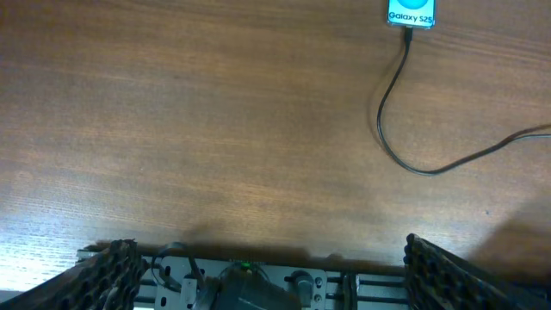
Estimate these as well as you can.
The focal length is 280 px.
Query: Is the phone positioned to the left or right of the gripper in this frame?
Result: right
Query: How far does the TCP still need to travel forward to reach the level of the phone?
Result: 38.1 cm
Query: For the phone, give the up-or-down offset from the gripper's boresight in the wrist image.
Result: 8.1 cm up
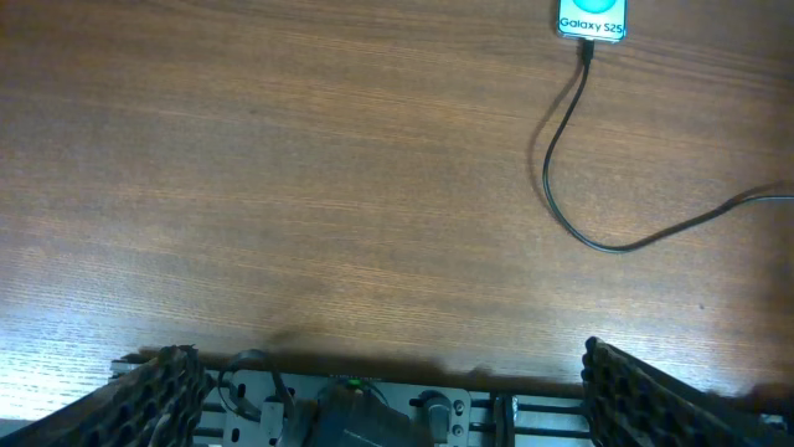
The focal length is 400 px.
Query: Is the phone positioned to the left or right of the gripper in this frame?
Result: right
Query: How far does the TCP still need to travel forward to reach the level of the phone?
Result: 38.1 cm
Query: For the phone, give the up-or-down offset from the gripper's boresight in the wrist image.
Result: 8.1 cm up
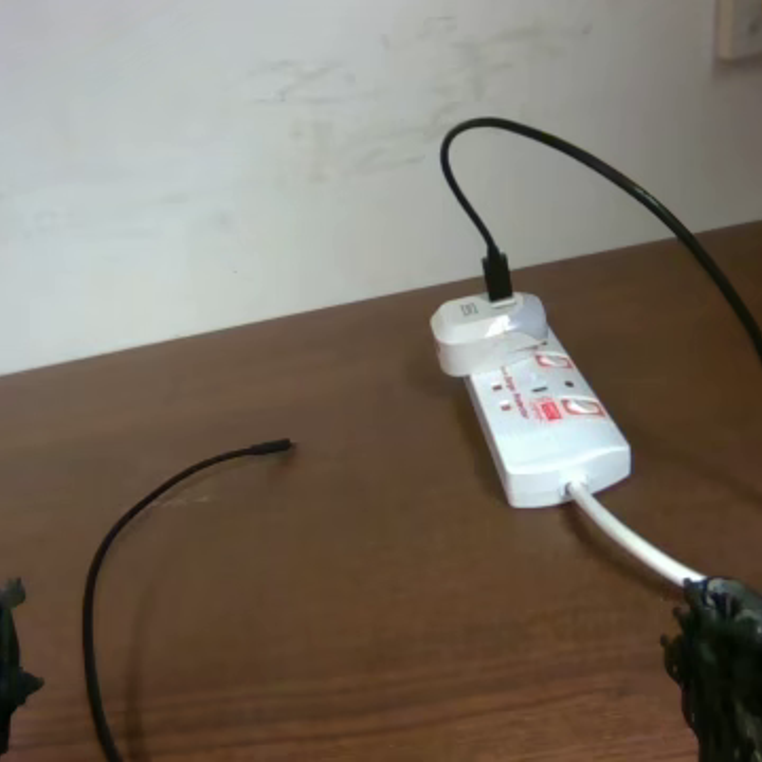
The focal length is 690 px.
Query: Is the white adapter seen at column 555, row 441 positioned to the left or right of the gripper in this frame?
Result: right
Query: How far does the TCP still need to travel forward to reach the level of the white adapter seen at column 555, row 441?
Result: 23.1 cm
